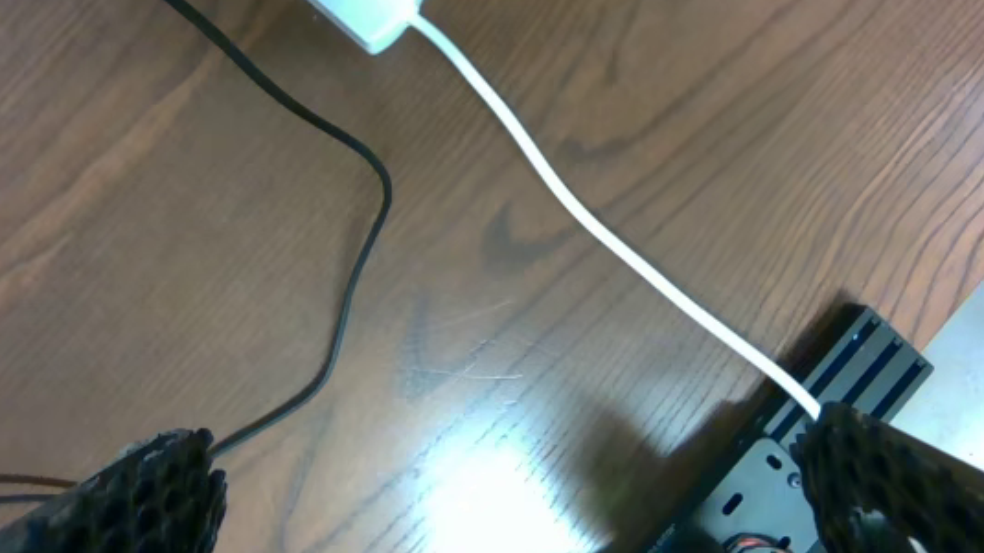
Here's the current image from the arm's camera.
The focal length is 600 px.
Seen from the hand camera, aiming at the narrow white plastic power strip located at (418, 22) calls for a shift up.
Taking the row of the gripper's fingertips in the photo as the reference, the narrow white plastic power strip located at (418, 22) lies above it.
